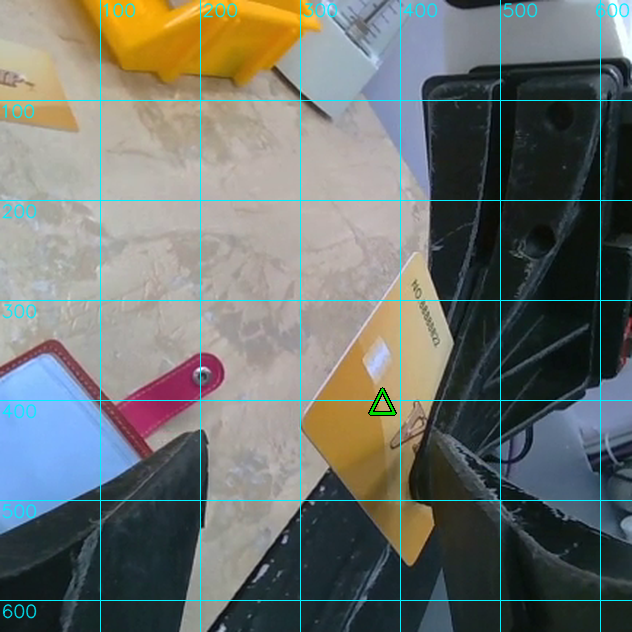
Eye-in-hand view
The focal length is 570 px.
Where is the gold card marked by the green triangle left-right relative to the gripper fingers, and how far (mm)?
Right 17 mm
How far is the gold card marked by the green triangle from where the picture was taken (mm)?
141 mm
